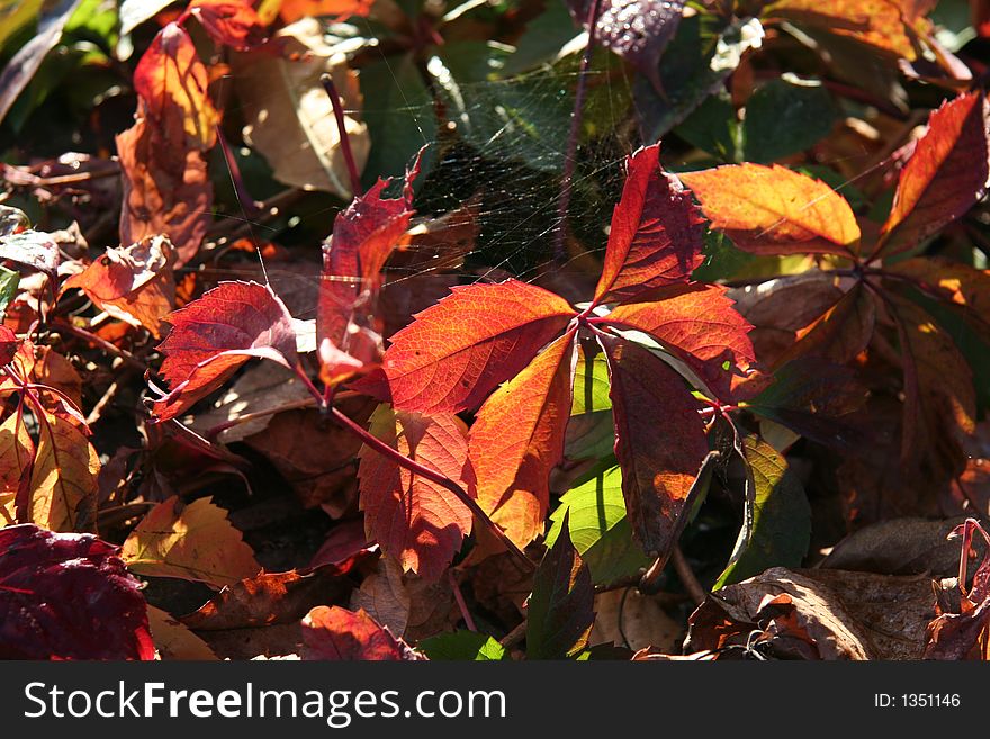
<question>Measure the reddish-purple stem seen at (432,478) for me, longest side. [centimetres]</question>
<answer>around 8.8 centimeters</answer>
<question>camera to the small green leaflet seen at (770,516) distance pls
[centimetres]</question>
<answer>around 51.5 centimeters</answer>
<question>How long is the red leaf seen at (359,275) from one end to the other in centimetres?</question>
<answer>around 6.6 centimeters</answer>
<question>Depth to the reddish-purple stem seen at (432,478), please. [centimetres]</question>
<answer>around 47.7 centimeters</answer>
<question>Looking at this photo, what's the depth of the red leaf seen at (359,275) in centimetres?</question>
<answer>around 41.2 centimeters</answer>
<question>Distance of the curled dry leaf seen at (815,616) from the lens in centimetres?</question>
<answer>around 47.9 centimeters</answer>
